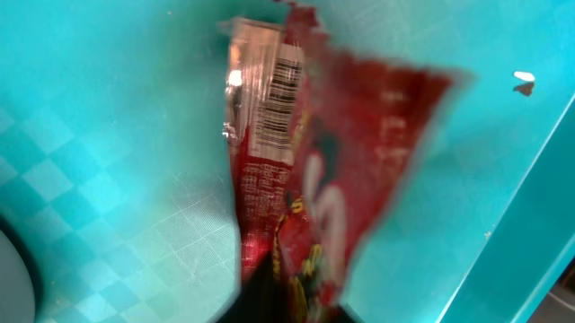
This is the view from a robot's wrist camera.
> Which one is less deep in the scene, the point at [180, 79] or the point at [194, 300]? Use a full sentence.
Of the point at [180, 79] and the point at [194, 300], the lower depth value goes to the point at [180, 79].
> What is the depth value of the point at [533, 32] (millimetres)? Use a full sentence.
The camera sees the point at [533, 32] at a depth of 82 millimetres.
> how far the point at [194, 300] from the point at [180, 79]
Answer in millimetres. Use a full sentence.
The segment joining the point at [194, 300] and the point at [180, 79] has a length of 84 millimetres.
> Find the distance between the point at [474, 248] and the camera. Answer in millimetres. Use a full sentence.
The point at [474, 248] sits 107 millimetres from the camera.
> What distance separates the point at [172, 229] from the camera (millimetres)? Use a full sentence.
Measured from the camera, the point at [172, 229] is 103 millimetres away.
